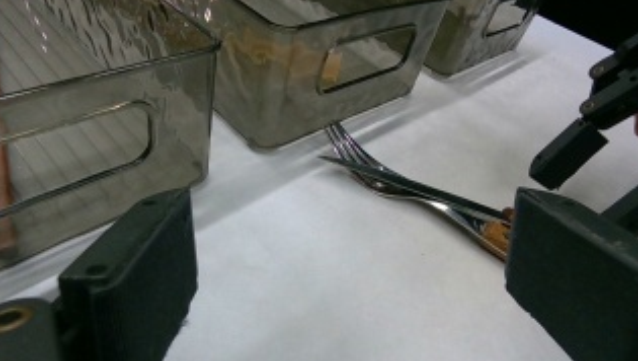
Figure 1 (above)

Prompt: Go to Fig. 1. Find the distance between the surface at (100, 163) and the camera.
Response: 17.4 centimetres

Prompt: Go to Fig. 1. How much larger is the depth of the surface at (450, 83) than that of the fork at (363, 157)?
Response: 10.3 centimetres

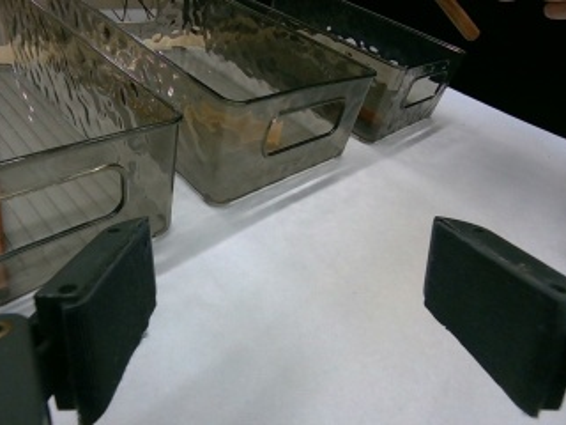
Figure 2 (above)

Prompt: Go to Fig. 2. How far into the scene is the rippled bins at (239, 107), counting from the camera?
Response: 21.1 centimetres

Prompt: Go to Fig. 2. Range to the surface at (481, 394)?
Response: 19.8 centimetres

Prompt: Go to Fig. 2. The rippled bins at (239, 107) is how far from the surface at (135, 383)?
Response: 14.6 centimetres

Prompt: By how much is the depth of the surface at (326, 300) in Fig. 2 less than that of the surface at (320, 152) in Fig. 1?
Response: 4.5 centimetres

